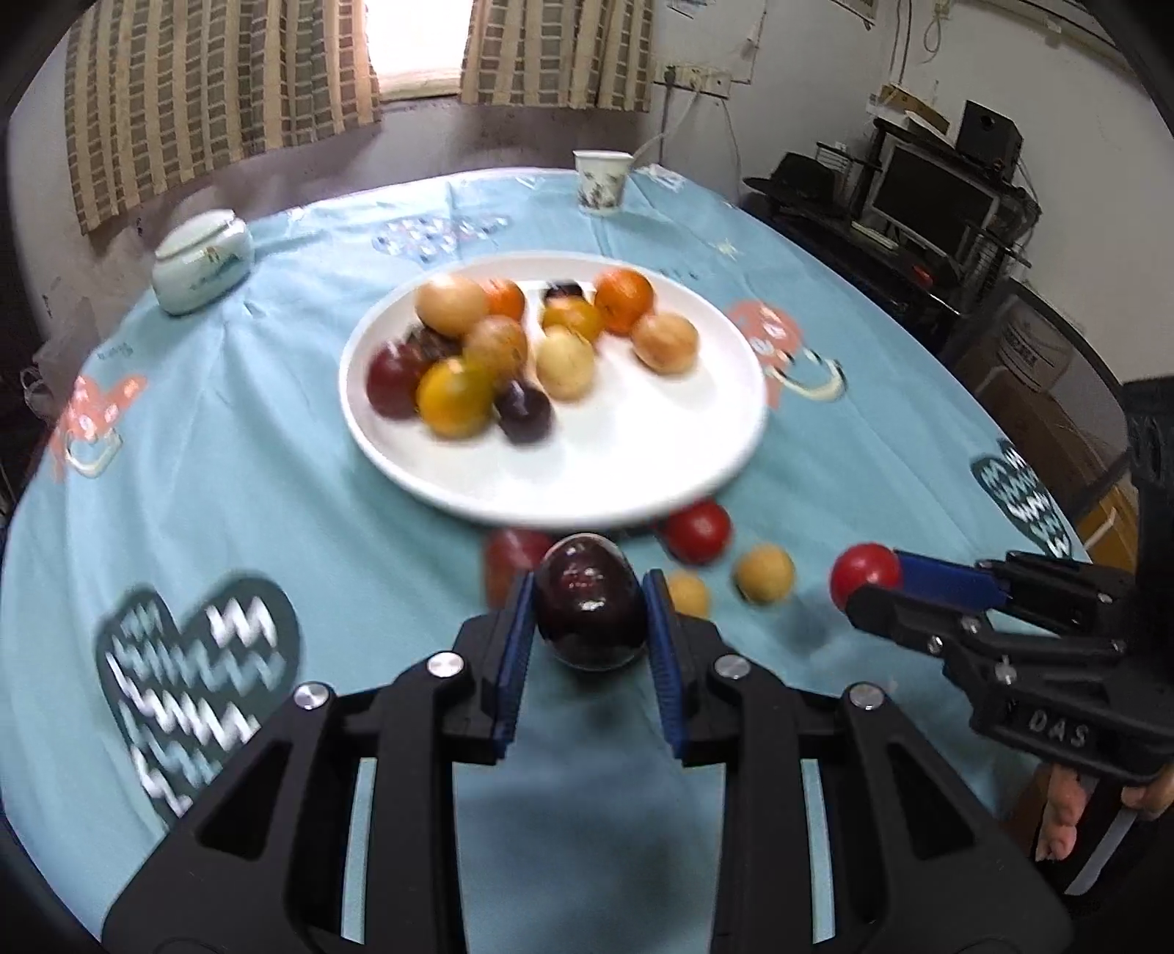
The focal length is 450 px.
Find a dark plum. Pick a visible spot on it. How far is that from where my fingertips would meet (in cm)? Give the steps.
Where the fingertips would meet: pixel (585, 583), depth ≈ 13.1 cm
Dark plum: pixel (589, 611), depth ≈ 10.3 cm
Ahead = object depth - fingertip depth = 10.3 - 13.1 = -2.8 cm
Right of the fingertips ≈ 0.1 cm
Down from the fingertips ≈ 0.0 cm
Distance = sqrt(ahead^2 + right^2 + down^2) = sqrt((-2.8)^2 + 0.1^2 + 0.0^2) = 2.8 cm
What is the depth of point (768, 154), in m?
1.119
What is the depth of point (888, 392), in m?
0.317
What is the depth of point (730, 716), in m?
0.069
